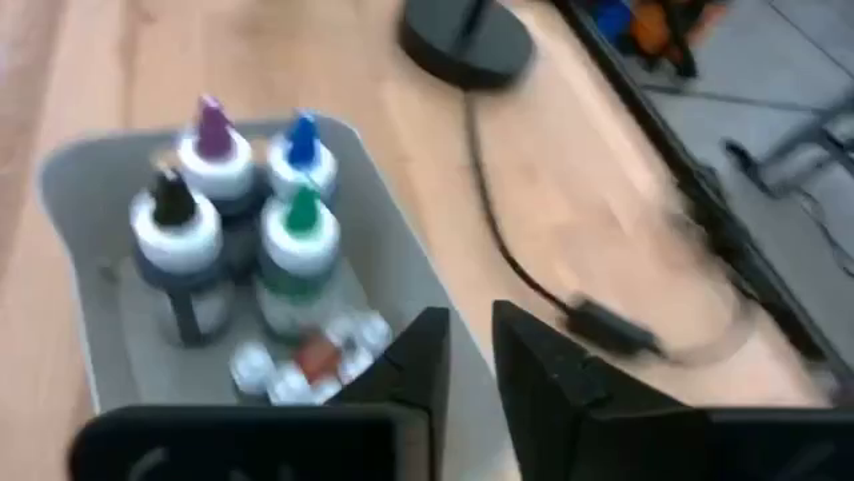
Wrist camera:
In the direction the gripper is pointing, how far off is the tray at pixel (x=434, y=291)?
That'd be 3.5 inches.

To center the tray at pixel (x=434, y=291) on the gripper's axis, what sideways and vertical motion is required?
It's 0.4 inches to the left and 1.5 inches down in the gripper's frame.

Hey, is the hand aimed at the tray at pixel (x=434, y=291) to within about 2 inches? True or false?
True.

